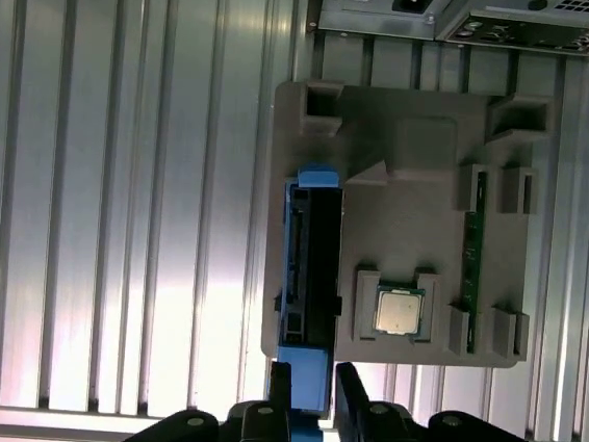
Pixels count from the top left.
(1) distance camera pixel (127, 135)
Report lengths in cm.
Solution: 32.4 cm
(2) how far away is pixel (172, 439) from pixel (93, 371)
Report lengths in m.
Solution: 0.281 m
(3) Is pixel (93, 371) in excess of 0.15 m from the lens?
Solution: yes
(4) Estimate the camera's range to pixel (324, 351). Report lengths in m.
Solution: 0.173 m
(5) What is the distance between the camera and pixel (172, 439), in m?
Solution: 0.093 m
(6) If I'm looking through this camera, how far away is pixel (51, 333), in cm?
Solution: 32.7 cm
